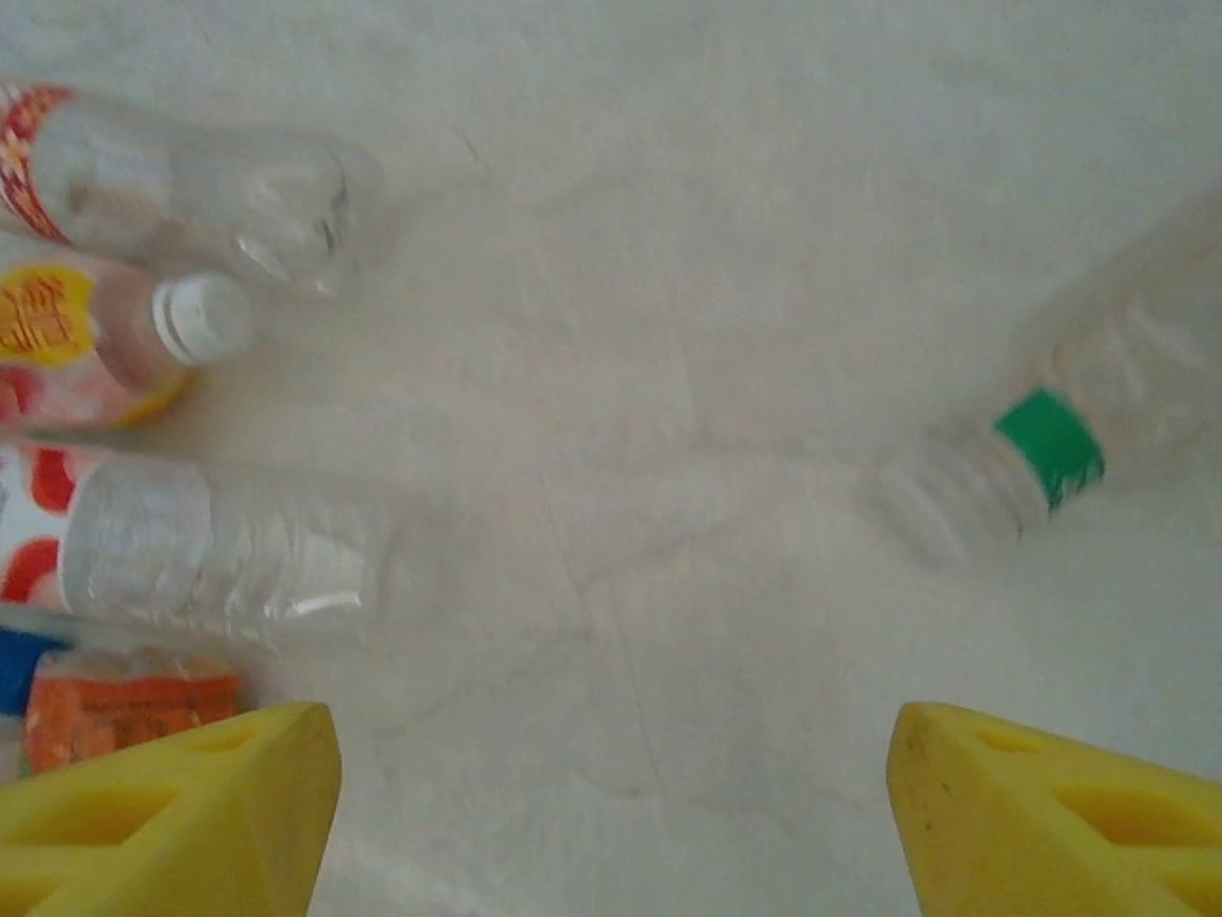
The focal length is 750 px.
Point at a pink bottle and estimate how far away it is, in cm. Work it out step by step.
Position in the image: (104, 339)
Endpoints: (126, 264), (126, 423)
Apparent span = 423 - 264 = 159 px
Real span ≈ 5.8 cm
Distance = focal length · real span / apparent span = 750 · 5.8 / 159 = 27.4 cm
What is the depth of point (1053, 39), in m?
0.269
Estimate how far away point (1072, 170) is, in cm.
26.0
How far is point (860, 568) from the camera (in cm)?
25.1
